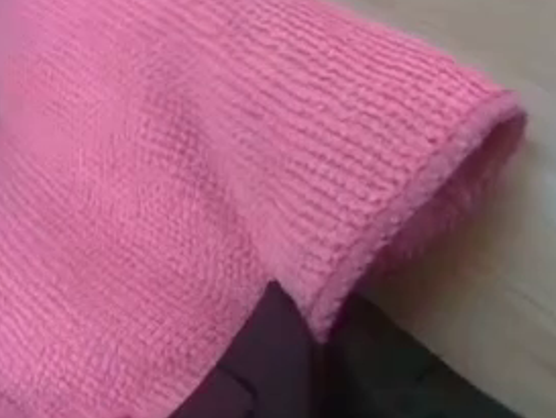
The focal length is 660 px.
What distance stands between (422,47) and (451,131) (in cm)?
1.6

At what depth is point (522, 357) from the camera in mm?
91

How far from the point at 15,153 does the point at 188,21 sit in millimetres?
52

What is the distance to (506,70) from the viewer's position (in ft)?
0.325

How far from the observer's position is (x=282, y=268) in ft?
0.324

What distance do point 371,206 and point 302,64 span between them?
0.089ft

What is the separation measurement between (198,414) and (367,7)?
76mm

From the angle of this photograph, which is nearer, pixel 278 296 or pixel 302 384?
pixel 302 384

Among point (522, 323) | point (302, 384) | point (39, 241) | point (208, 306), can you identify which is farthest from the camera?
point (39, 241)

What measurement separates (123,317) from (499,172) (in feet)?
0.230

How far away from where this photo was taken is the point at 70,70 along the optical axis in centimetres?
13.7

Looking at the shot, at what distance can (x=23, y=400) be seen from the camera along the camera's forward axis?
12.8 centimetres

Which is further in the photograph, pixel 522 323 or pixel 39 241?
pixel 39 241

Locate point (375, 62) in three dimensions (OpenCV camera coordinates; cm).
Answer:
(1.4, -2.2, 9.8)

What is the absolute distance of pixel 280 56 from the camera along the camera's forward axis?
0.106 metres

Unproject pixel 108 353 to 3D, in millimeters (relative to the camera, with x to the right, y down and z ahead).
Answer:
(-31, 27, 121)

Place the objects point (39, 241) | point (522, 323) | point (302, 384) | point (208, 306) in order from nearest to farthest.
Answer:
point (302, 384), point (522, 323), point (208, 306), point (39, 241)

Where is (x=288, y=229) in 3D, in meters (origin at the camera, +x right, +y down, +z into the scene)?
(0.001, 0.003, 0.099)

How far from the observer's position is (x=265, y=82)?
0.106 metres

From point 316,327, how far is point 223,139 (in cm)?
3.8

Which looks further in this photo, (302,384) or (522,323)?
(522,323)

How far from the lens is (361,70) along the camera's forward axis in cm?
9.8

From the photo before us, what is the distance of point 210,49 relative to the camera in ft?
0.376
